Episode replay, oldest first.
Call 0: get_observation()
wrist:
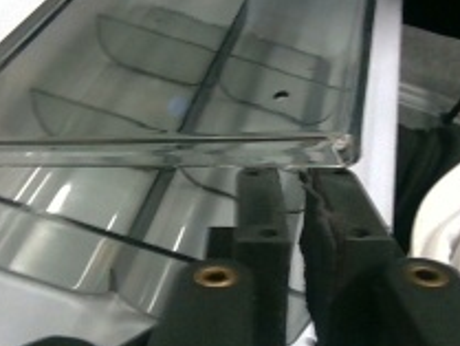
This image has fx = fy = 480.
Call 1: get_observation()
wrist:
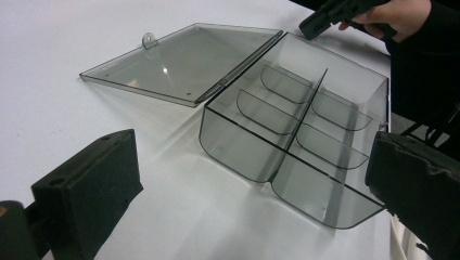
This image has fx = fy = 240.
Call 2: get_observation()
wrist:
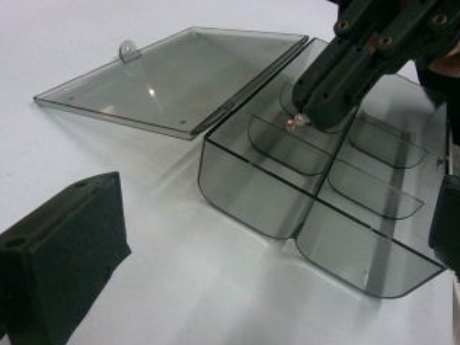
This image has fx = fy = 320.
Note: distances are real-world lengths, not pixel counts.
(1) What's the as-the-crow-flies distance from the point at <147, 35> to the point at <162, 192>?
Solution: 19.1 cm
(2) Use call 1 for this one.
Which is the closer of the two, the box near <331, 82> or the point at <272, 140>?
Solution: the point at <272, 140>
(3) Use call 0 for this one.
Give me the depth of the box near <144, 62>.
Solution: 24.9 cm
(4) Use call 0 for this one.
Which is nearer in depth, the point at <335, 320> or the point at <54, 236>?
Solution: the point at <335, 320>
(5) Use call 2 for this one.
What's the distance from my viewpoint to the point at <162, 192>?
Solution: 18.1 cm
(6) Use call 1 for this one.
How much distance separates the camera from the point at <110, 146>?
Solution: 7.1 cm
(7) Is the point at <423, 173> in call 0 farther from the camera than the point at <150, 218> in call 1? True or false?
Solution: true
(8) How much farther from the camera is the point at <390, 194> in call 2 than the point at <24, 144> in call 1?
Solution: 3.6 cm
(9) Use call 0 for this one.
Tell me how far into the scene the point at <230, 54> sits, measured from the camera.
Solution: 26.3 cm
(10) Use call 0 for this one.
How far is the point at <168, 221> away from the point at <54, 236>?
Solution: 5.7 cm
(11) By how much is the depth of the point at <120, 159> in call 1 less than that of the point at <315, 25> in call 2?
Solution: 34.6 cm
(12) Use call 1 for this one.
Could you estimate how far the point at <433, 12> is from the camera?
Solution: 32.8 cm
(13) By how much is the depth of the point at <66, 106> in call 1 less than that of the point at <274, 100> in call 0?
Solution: 6.3 cm
